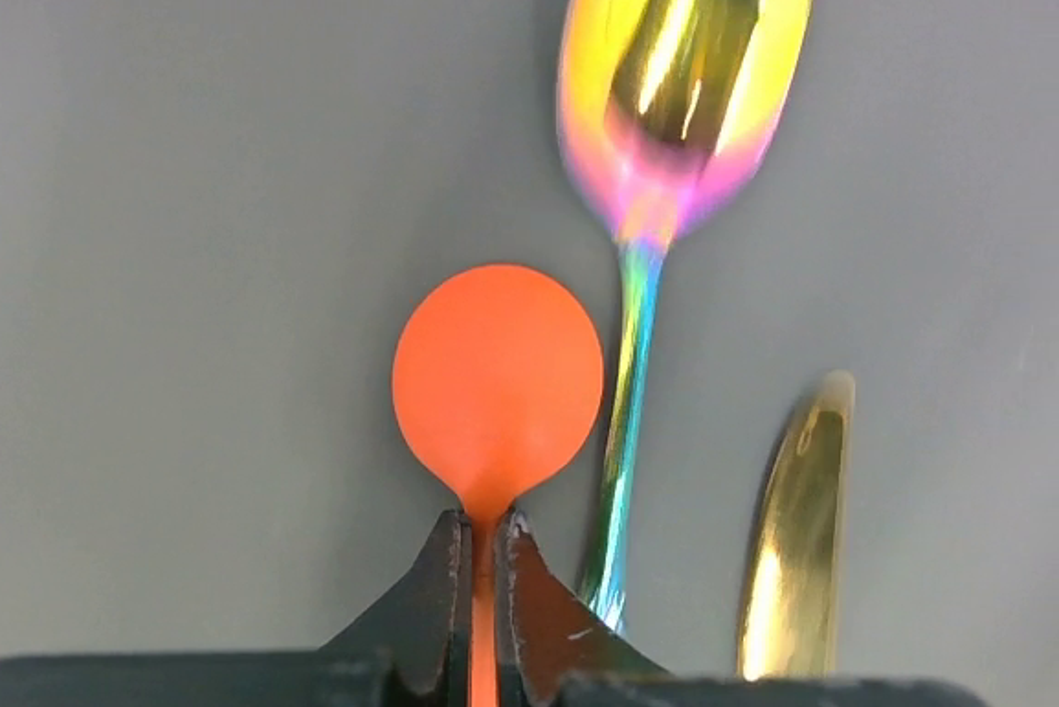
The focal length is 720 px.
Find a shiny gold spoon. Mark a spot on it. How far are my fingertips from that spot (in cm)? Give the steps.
Where the fingertips would meet: at (485, 529), depth ≈ 14.9 cm
Shiny gold spoon: at (791, 586), depth ≈ 15.5 cm
Ahead = object depth - fingertip depth = 15.5 - 14.9 = 0.6 cm
Right of the fingertips ≈ 6.7 cm
Down from the fingertips ≈ 1.4 cm
Total distance = sqrt(ahead^2 + right^2 + down^2) = sqrt(0.6^2 + 6.7^2 + 1.4^2) = 6.9 cm
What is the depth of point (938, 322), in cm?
14.7
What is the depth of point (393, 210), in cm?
14.3
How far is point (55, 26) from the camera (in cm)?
13.7
